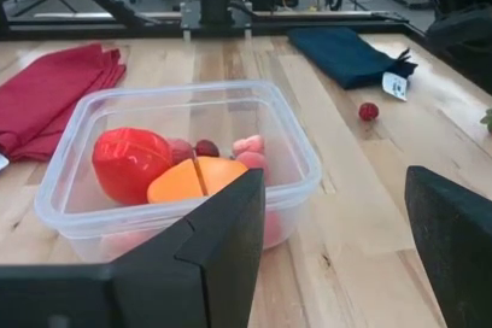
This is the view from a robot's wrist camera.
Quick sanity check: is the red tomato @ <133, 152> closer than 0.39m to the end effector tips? yep
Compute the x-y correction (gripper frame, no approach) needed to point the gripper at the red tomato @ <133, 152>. left 0.135m, down 0.073m
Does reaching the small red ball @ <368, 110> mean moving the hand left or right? right
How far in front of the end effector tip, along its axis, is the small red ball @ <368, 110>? 0.332m
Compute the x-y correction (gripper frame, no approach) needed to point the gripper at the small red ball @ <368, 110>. right 0.069m, down 0.100m
